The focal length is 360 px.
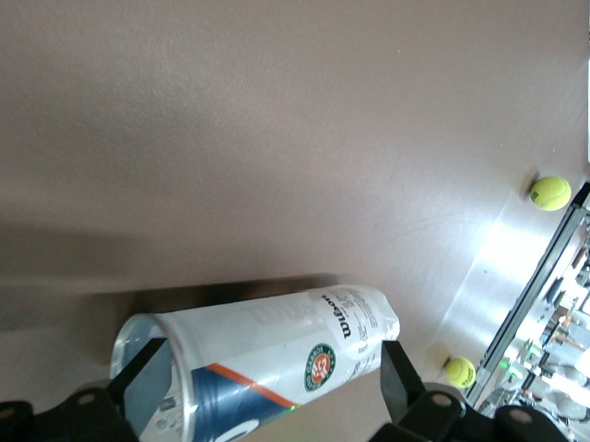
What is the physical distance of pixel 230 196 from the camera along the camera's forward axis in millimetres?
206

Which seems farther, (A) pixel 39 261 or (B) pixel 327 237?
(B) pixel 327 237

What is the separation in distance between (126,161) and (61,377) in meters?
0.116

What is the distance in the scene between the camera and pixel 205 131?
0.178 metres

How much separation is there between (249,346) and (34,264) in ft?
0.336

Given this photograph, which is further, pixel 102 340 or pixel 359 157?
pixel 359 157

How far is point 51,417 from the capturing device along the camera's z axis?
0.104m

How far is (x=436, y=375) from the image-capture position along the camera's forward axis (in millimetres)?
827

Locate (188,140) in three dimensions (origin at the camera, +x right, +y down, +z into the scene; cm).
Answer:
(-5.3, -4.1, 17.4)

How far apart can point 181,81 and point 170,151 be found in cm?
3.2

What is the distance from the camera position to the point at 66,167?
143mm

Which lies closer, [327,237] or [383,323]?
[383,323]

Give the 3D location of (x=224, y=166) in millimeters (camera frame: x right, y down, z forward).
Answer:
(-40, -32, 194)

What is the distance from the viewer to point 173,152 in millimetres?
171

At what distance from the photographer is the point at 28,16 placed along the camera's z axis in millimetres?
118

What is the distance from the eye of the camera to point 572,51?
1.756ft

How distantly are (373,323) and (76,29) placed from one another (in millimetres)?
232
